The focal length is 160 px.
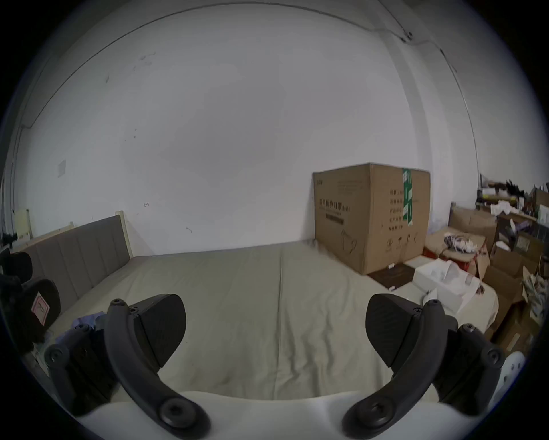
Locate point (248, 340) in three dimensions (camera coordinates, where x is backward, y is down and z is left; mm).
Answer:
(-369, 335, 71)

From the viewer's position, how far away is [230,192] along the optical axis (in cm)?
107.0

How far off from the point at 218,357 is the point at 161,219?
1041 millimetres

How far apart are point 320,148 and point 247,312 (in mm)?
1142

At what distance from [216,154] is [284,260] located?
0.81 m

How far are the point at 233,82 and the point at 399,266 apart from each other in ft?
5.23

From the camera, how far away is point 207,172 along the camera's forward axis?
1.01 m

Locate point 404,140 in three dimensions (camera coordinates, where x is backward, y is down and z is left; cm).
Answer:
(-120.9, -83.3, -136.2)

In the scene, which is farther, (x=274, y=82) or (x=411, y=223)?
(x=274, y=82)

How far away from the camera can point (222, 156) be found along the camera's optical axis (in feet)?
3.33

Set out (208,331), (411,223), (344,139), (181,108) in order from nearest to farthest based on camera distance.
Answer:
(208,331), (411,223), (181,108), (344,139)

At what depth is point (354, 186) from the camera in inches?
26.95

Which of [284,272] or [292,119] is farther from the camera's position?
[292,119]

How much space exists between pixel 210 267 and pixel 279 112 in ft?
3.70

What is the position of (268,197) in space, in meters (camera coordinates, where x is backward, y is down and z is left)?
(-1.127, -0.157, 0.038)

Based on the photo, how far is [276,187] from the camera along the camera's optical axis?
3.684 feet

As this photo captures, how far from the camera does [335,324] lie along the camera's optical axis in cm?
40.3

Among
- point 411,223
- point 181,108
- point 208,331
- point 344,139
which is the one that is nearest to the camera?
point 208,331

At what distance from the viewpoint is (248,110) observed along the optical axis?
97.4 cm

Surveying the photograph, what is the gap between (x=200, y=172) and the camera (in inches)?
39.58

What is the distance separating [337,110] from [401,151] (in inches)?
32.33

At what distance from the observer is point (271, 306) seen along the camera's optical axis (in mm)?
519
